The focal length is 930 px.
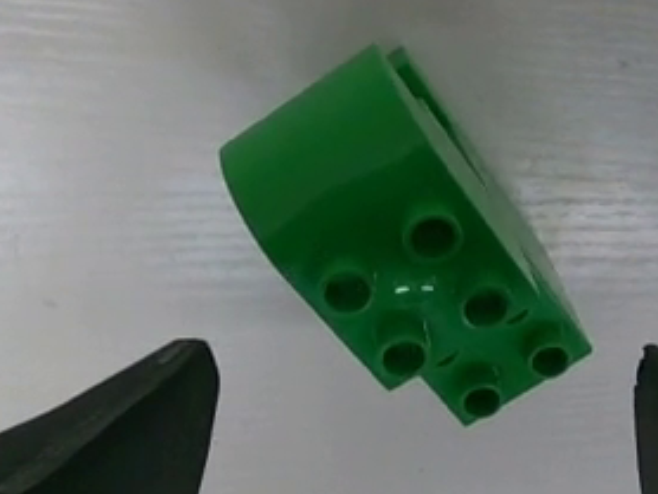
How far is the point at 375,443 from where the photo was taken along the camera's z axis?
0.241 meters

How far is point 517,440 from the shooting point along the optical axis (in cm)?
24.4

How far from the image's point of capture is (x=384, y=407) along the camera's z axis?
0.235 metres

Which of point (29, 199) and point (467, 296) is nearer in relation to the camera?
point (467, 296)

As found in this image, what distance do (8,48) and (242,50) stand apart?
0.145 feet

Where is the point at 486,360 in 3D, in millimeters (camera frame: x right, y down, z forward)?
(29, 21, 167)

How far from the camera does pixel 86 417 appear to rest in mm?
112

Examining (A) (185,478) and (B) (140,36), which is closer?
(A) (185,478)

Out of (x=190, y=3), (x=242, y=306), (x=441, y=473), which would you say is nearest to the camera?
(x=190, y=3)

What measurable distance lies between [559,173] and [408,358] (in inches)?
2.82

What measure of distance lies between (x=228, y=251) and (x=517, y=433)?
9.2cm

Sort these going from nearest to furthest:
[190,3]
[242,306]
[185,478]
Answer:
[185,478] < [190,3] < [242,306]

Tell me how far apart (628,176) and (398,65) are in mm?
61

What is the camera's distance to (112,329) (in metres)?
0.221

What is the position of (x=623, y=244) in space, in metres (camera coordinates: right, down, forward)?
(0.070, -0.001, 0.214)

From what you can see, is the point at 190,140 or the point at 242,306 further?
the point at 242,306

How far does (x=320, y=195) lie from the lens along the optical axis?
0.460ft

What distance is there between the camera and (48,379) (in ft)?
0.743

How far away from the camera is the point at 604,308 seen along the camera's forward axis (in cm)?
22.4

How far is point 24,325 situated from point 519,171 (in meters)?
0.116

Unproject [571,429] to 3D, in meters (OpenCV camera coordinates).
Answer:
(0.065, 0.049, 0.242)

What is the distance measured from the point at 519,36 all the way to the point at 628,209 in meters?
0.050

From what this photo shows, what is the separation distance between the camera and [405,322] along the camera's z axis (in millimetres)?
151
